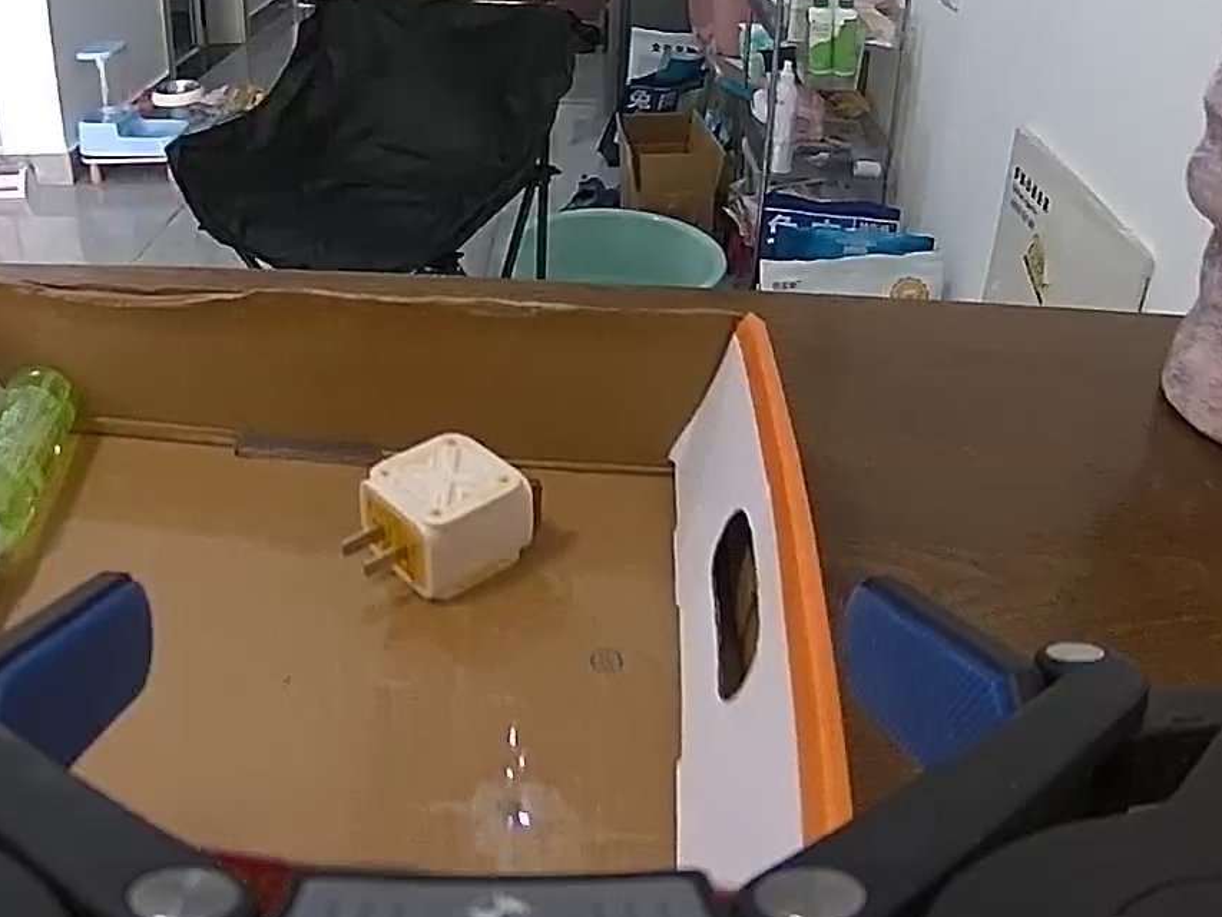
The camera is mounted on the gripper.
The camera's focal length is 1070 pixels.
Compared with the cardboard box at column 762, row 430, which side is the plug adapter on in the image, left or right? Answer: left
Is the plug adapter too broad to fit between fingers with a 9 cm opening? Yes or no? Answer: no
